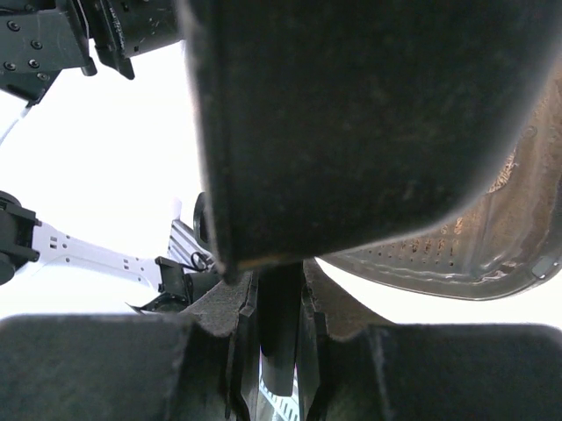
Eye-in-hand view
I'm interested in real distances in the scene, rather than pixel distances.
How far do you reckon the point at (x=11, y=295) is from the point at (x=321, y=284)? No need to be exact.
Straight-line distance, the point at (x=11, y=295) to the point at (x=321, y=284): 878mm.
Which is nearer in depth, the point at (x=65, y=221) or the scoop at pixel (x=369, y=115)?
Looking at the point at (x=65, y=221) and the scoop at pixel (x=369, y=115), the camera sits closer to the scoop at pixel (x=369, y=115).
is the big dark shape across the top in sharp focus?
No, it's blurry.
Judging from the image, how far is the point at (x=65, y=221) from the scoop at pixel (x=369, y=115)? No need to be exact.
The estimated distance from the scoop at pixel (x=369, y=115) to the point at (x=65, y=221) is 859mm.
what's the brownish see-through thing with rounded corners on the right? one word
Tray
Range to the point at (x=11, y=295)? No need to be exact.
From where the picture was taken, the point at (x=11, y=295) is about 724mm away.
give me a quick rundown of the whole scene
A dark gripper at the bottom is holding a black utensil whose broad, blurry head fills much of the top of the view. A brownish see-through tray sits on the right over a bright white surface. Black and light-coloured robot arm parts are visible on the left.
